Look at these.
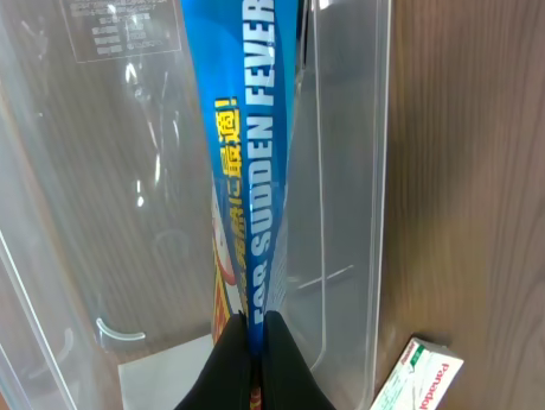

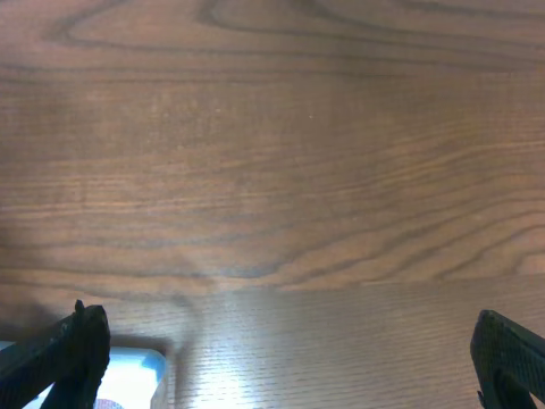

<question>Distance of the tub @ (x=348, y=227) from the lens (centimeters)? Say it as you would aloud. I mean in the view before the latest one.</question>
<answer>twenty-eight centimetres</answer>
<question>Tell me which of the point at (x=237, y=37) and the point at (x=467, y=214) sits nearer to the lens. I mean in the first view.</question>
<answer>the point at (x=237, y=37)</answer>
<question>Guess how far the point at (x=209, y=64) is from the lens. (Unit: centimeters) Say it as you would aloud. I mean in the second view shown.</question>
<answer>thirty-four centimetres</answer>
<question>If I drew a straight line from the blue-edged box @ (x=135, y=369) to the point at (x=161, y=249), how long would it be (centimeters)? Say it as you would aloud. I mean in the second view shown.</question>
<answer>ten centimetres</answer>
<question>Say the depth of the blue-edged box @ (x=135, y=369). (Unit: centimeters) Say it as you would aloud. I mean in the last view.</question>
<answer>thirty centimetres</answer>
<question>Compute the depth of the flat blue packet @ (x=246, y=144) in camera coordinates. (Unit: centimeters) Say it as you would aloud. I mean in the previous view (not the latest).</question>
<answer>eight centimetres</answer>
